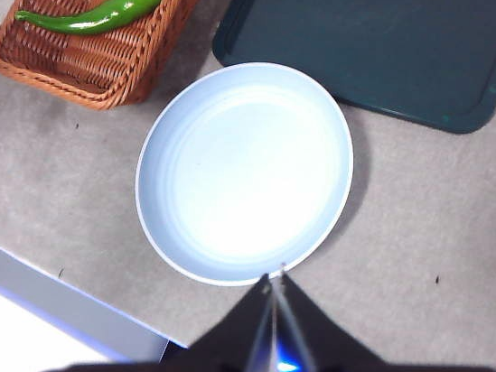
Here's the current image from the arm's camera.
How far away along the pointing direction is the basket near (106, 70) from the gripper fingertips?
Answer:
~360 mm.
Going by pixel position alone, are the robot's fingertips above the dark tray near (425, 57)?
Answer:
No.
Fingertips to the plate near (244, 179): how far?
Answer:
~257 mm.
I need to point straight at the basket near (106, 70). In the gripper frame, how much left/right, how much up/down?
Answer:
182 mm left / 48 mm up.
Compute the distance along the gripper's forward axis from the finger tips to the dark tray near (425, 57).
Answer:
~265 mm.
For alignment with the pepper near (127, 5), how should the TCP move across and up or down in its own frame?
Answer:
151 mm left / 111 mm up.
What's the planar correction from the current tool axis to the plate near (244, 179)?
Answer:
28 mm left / 40 mm down.
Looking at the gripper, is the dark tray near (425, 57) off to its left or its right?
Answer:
Right.
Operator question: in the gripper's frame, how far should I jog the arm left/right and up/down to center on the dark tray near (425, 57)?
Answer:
127 mm right / 64 mm up.
